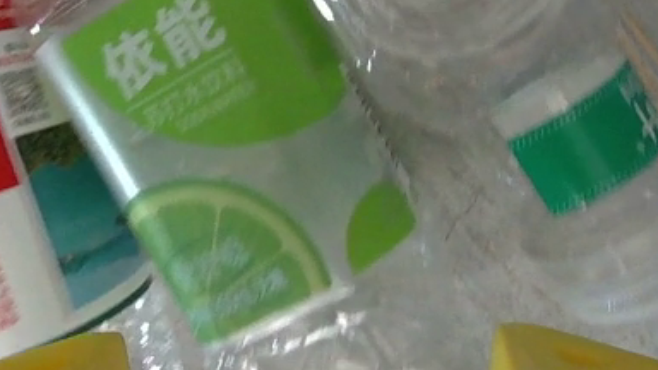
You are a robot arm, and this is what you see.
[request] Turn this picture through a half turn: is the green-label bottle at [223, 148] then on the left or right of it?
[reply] Right.
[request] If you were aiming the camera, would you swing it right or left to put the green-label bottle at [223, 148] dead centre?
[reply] Left.
